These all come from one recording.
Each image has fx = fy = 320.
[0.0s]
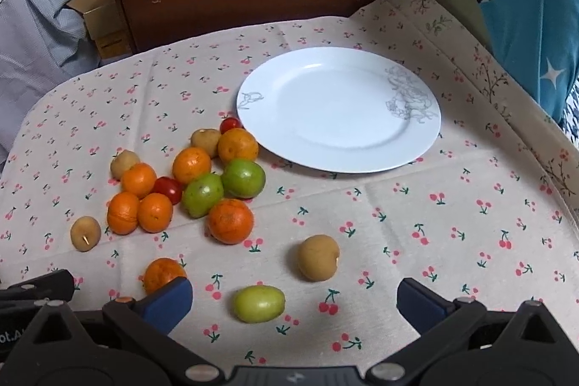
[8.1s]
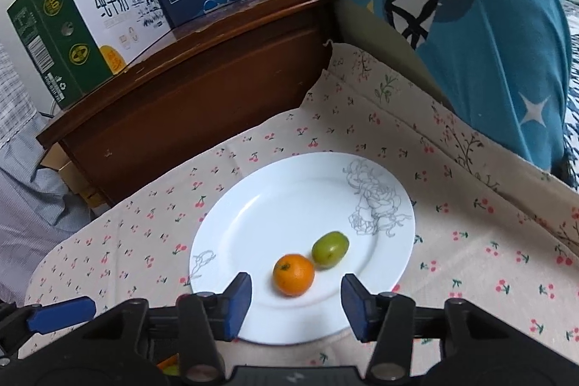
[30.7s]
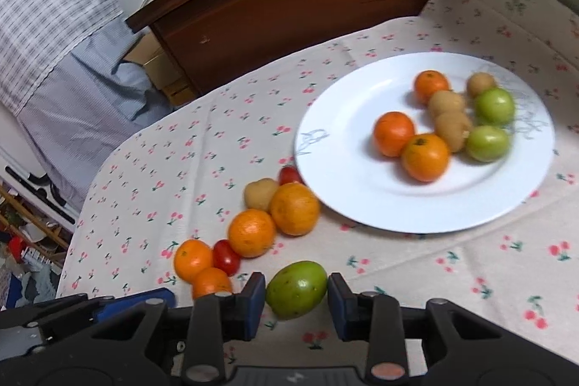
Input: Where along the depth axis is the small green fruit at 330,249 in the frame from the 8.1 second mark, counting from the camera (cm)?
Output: 23.6 centimetres
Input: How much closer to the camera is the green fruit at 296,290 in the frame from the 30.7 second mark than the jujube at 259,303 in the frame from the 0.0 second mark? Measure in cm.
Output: 4.1 centimetres
